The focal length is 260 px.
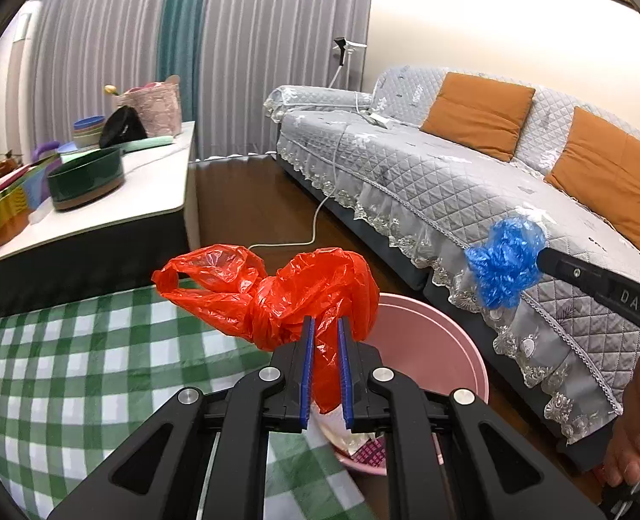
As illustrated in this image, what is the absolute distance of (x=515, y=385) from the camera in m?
0.42

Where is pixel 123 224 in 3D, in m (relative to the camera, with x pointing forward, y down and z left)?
(0.234, -0.039, 0.220)

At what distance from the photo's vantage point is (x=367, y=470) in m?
0.17

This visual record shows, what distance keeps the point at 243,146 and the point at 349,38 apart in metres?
1.34

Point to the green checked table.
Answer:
(92, 364)

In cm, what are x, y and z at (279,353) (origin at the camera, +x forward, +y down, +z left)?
(9.0, 3.3, 1.5)

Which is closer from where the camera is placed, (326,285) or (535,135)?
(326,285)

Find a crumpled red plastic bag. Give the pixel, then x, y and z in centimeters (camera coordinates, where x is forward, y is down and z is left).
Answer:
(280, 291), at (13.5, 1.6, 2.0)

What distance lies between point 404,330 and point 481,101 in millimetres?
1083

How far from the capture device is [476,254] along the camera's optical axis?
0.17 metres

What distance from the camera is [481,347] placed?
525 millimetres

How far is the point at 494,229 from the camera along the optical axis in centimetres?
17.0

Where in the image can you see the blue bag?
[505,261]

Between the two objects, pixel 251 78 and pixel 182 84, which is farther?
pixel 251 78

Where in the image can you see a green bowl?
(87,184)

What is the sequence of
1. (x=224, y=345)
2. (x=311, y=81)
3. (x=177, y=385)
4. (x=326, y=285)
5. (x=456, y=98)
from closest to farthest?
(x=326, y=285)
(x=177, y=385)
(x=224, y=345)
(x=456, y=98)
(x=311, y=81)

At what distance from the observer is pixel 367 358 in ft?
0.28

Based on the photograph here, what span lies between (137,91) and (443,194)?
88.4 centimetres

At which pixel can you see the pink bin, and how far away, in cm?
(430, 338), 35.1 cm

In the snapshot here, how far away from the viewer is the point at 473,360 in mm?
280

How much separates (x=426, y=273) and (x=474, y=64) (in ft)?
4.06

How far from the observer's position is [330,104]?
1496mm

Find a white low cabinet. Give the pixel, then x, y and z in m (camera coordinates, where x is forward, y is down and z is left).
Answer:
[126, 201], at (0.266, -0.074, 0.249)
